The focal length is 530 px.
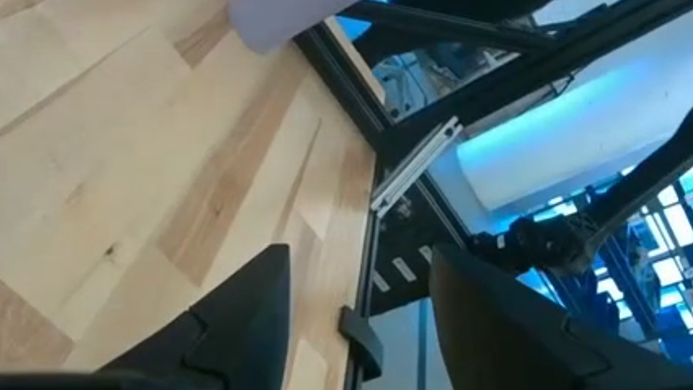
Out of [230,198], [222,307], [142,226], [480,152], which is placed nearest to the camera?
[222,307]

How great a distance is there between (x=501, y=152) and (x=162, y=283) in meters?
4.251

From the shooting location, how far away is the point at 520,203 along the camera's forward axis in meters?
4.412

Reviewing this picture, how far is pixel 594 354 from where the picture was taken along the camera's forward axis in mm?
66

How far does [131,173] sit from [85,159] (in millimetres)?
29

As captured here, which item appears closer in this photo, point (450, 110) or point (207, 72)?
point (207, 72)

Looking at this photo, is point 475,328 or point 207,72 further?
point 207,72

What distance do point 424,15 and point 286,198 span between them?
27.5 centimetres

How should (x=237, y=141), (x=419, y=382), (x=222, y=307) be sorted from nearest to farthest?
(x=222, y=307) < (x=237, y=141) < (x=419, y=382)

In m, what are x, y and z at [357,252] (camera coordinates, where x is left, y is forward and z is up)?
(-0.010, 0.506, -0.054)

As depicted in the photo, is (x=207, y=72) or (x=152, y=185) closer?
(x=152, y=185)

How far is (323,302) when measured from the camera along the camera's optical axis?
0.418 meters

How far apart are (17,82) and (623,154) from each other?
14.243 ft

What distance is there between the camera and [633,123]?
391.6 cm

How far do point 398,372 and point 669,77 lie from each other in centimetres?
302.8

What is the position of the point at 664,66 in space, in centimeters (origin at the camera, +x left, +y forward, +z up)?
(-225.5, 378.4, 91.7)

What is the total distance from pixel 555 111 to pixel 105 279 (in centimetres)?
429.4

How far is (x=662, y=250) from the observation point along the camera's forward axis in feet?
14.494

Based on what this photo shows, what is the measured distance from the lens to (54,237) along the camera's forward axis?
0.242 m

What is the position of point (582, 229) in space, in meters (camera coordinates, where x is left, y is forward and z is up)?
(-0.304, 0.696, -0.044)

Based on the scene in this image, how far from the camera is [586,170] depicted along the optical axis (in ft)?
13.521

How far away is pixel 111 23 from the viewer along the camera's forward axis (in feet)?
1.108

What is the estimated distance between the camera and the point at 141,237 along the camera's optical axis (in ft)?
0.941
